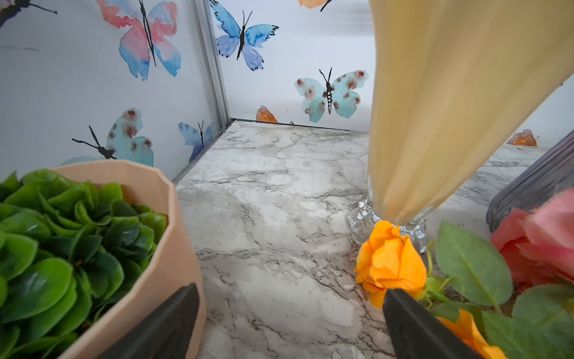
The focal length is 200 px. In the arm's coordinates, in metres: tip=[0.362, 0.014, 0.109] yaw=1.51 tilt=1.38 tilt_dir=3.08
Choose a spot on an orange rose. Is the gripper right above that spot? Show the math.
Orange rose: pixel (391, 261)
Spot straight below the gripper: below the image
Gap right in the image ~ 0.084 m
Gap up in the image ~ 0.051 m
Image right, in the arm's axes = (cos(yaw), sin(yaw)) = (cos(1.51), sin(1.51)) = (0.061, 0.998)
Image up, in the arm's axes = (-sin(yaw), cos(yaw)) = (-0.998, 0.061)
Move = gap right * image right + gap up * image up = 0.084 * (0.061, 0.998) + 0.051 * (-0.998, 0.061) = (-0.046, 0.087) m
New position = tip + move = (0.362, 0.014) + (-0.046, 0.087) = (0.316, 0.101) m
Distance to move = sqrt((-0.046)**2 + 0.087**2) = 0.098 m
Lined up (within 0.02 m)? 0.098 >= 0.02, so no
